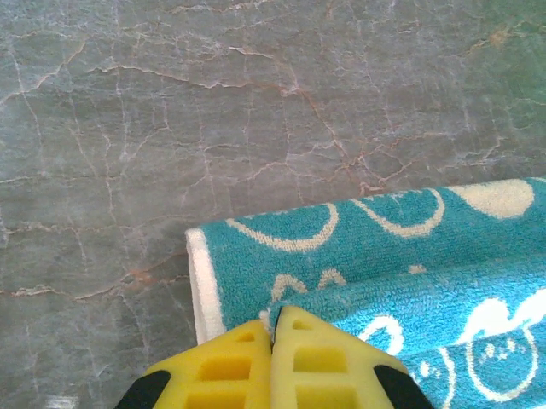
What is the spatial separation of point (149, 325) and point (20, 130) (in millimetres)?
103

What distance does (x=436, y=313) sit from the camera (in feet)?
0.358

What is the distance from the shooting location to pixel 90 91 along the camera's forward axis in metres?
0.156

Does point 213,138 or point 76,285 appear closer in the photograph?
point 76,285

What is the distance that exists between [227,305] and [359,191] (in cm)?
9.7

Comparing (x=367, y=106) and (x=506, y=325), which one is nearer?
(x=506, y=325)

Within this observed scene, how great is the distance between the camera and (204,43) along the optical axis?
0.173 meters

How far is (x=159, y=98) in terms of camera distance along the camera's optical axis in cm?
16.3

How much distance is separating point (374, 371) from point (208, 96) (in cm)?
14.7

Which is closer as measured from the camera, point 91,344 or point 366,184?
point 91,344

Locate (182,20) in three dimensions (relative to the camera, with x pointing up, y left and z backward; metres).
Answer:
(0.096, 0.044, -0.172)

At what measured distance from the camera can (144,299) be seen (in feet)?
0.495

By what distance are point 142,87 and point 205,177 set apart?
53 mm

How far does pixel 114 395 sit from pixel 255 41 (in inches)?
7.27

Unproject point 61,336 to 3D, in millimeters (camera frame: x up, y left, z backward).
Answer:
(-56, 88, -141)

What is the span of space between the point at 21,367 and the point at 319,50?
20.9cm

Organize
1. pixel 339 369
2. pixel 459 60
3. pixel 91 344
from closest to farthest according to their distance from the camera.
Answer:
pixel 339 369 < pixel 91 344 < pixel 459 60

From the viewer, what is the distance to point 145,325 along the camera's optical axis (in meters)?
0.149

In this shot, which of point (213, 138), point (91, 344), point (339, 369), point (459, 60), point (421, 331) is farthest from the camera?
point (459, 60)

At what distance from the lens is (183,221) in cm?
15.9

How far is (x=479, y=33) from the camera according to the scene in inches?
8.76

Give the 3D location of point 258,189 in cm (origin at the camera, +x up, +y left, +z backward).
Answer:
(0.8, 0.5, -17.0)

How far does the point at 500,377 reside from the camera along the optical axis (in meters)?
0.183
